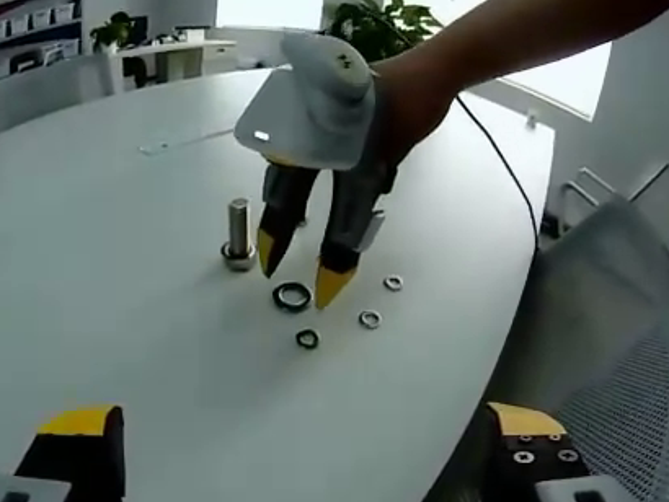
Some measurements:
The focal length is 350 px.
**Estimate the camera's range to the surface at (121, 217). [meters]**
0.352 m

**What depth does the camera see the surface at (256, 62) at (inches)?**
129.2 in

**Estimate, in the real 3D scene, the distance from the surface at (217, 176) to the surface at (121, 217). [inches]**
6.1 in

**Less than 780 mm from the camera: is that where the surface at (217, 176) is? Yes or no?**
Yes

